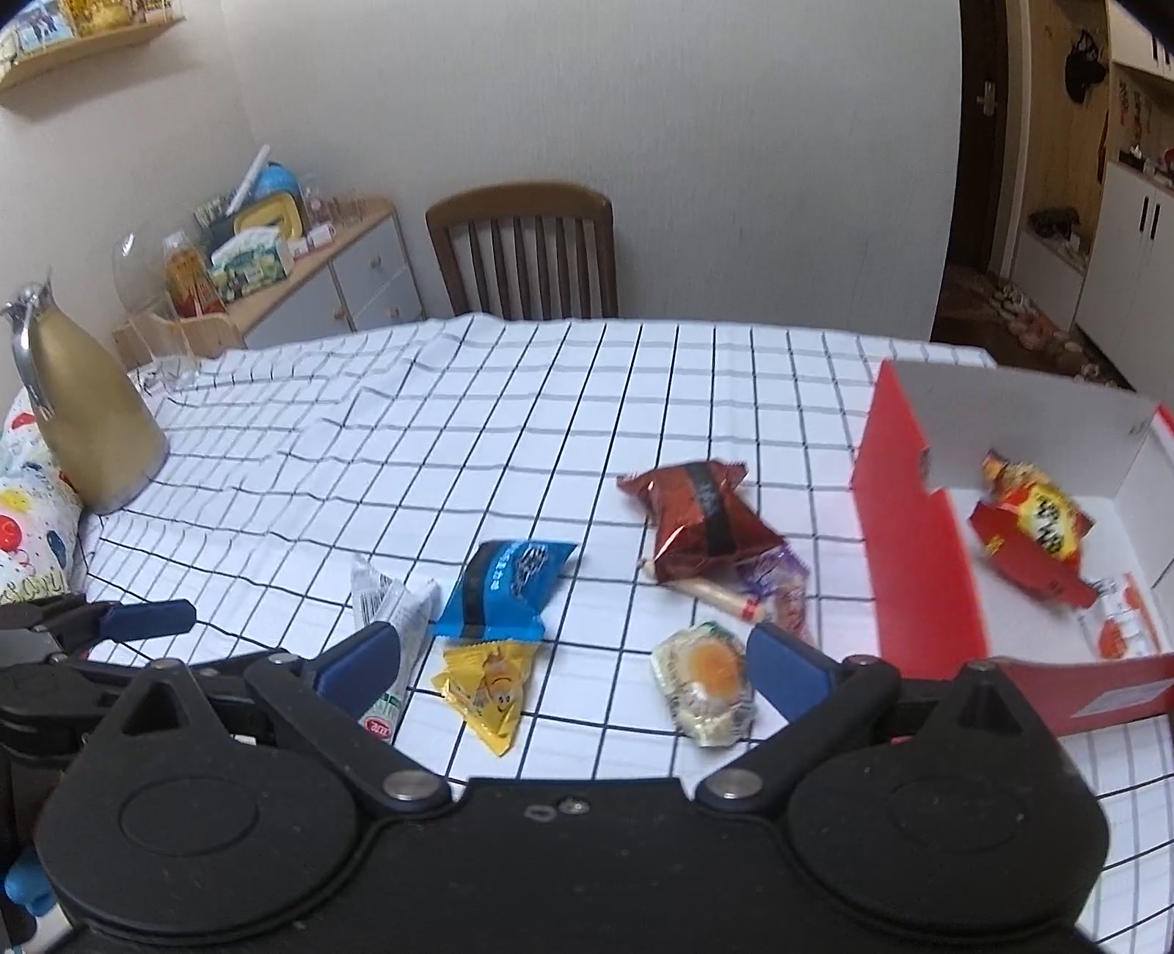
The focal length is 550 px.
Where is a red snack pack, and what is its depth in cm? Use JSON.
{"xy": [706, 528], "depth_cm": 29.4}
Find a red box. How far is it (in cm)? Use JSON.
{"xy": [947, 610], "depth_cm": 19.2}
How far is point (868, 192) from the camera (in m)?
0.906
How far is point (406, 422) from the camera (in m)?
0.485
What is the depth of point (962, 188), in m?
1.920
